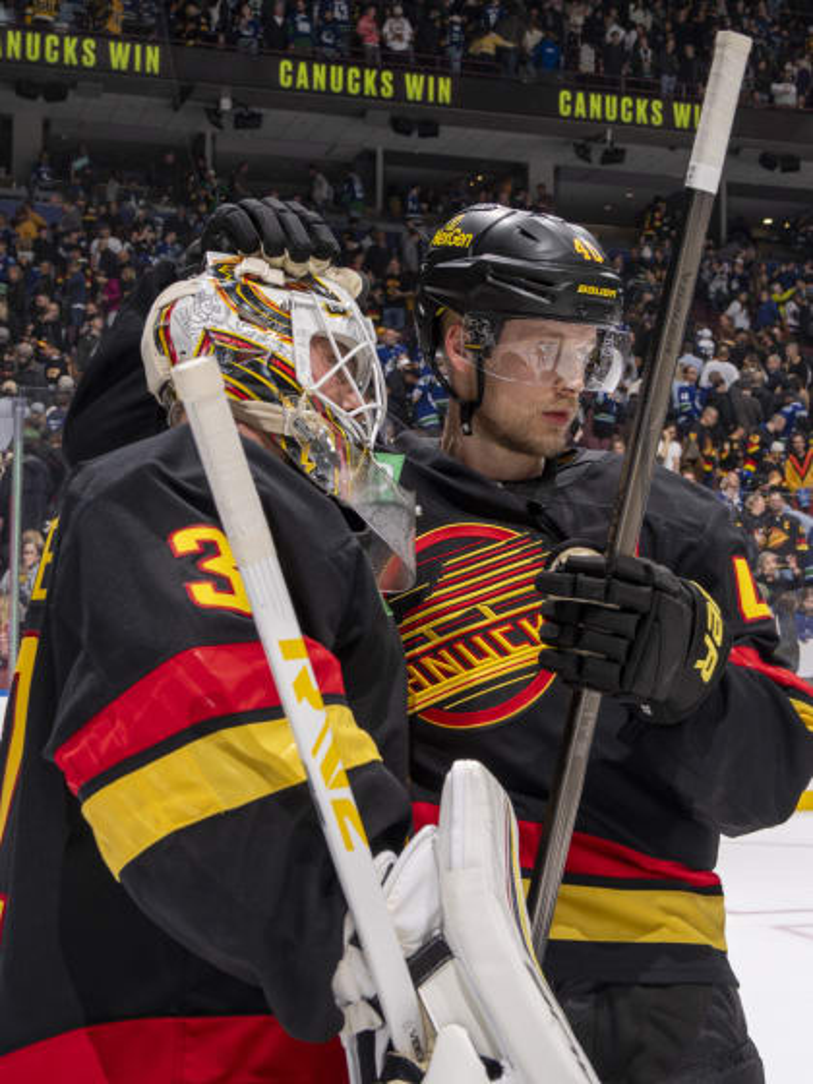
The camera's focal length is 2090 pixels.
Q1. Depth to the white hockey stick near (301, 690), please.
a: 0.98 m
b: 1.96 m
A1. b

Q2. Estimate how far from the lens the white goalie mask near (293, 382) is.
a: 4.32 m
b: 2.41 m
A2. b

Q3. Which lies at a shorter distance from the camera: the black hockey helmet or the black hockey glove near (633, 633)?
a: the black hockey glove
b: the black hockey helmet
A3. a

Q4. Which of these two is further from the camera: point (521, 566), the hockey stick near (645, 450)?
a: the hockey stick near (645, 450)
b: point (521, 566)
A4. b

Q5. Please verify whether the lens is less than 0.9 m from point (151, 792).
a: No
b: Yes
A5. a

